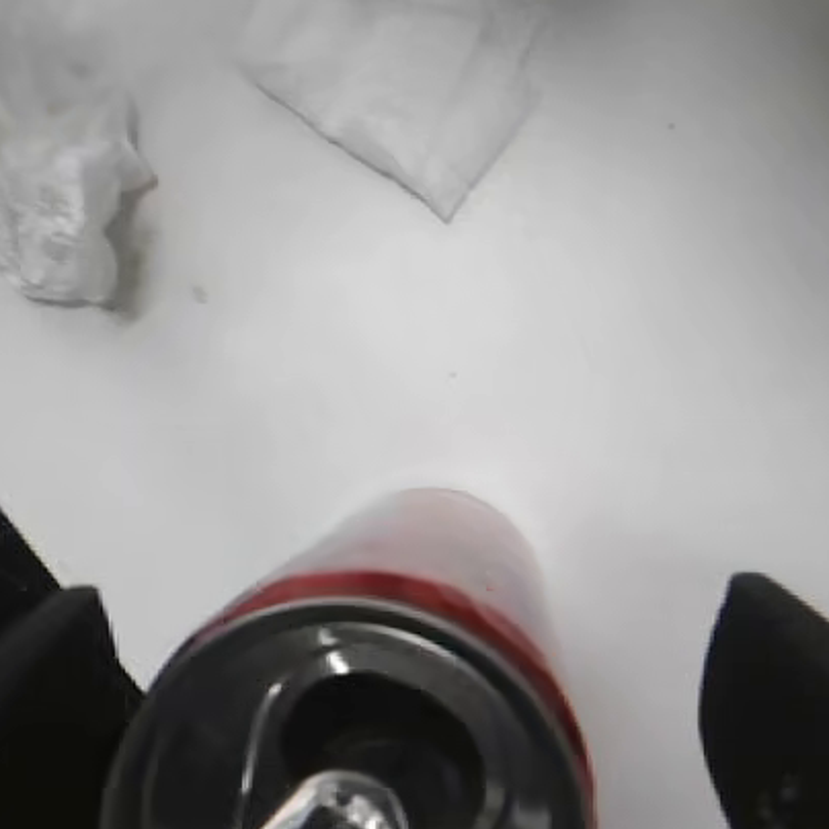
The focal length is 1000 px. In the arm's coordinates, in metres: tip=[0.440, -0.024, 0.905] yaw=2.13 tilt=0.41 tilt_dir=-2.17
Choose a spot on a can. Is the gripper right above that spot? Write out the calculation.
Can: pixel (349, 791)
Spot straight below the gripper: (415, 666)
Offset right in the image ≈ -0.001 m
Offset up in the image ≈ -0.001 m
Image right, in the arm's axes = (cos(yaw), sin(yaw)) = (cos(2.13), sin(2.13)) = (-0.531, 0.848)
Image up, in the arm's axes = (-sin(yaw), cos(yaw)) = (-0.848, -0.531)
Move = offset right × image right + offset up × image up = -0.001 × (-0.531, 0.848) + (-0.001) × (-0.848, -0.531) = (0.001, 0.000) m
Target = tip + move = (0.440, -0.024) + (0.001, 0.000) = (0.441, -0.024) m
Distance to move = √(0.001² + 0.000²) = 0.001 m
Lined up (within 0.02 m)? 0.001 < 0.02, so yes
